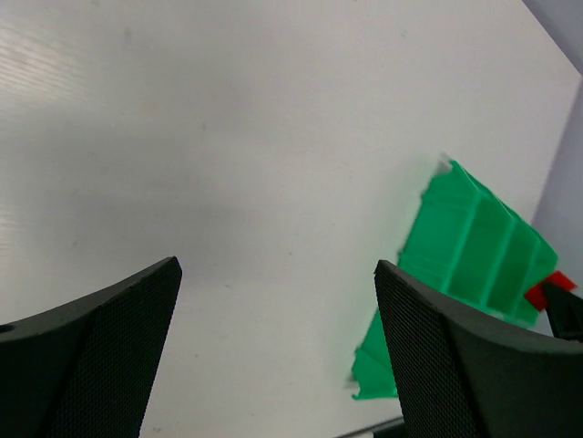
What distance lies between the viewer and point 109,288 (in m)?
0.107

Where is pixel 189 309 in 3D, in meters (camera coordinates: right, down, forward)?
(-0.096, 0.084, 0.339)

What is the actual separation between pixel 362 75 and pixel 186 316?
308 mm

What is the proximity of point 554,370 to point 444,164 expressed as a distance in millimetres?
510

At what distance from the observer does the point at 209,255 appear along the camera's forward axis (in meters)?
0.337

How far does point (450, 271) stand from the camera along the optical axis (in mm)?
433

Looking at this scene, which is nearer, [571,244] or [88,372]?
[88,372]

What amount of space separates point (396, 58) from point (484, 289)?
334 millimetres

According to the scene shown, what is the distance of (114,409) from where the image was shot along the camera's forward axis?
3.78 inches

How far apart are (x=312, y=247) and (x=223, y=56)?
21.7 cm

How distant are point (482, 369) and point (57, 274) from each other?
0.294 m

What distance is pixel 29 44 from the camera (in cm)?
22.6

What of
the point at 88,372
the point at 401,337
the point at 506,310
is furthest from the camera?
the point at 506,310

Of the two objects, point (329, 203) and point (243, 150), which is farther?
point (329, 203)

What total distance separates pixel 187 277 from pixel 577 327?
476mm

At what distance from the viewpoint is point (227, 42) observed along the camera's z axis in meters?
0.294

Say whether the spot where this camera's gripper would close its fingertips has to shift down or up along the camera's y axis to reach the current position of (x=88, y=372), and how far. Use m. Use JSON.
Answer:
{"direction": "down", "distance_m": 0.018}

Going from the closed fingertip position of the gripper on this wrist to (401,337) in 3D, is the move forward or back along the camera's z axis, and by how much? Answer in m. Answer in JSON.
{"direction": "back", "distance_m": 0.036}

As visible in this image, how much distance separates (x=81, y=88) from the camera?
0.810ft

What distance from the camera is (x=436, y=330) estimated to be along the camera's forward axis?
0.086m

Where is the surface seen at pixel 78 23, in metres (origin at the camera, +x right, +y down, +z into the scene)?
(-0.142, -0.133, 0.237)

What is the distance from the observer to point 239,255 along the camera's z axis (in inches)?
13.98

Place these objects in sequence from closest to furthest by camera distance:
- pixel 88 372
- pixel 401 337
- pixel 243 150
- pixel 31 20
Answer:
pixel 88 372
pixel 401 337
pixel 31 20
pixel 243 150

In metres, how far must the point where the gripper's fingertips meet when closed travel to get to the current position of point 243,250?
0.212

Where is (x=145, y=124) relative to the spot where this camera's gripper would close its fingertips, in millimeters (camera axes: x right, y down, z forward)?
(-107, -93, 127)

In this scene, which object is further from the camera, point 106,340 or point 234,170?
point 234,170

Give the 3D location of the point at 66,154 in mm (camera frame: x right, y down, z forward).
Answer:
(-160, -47, 252)
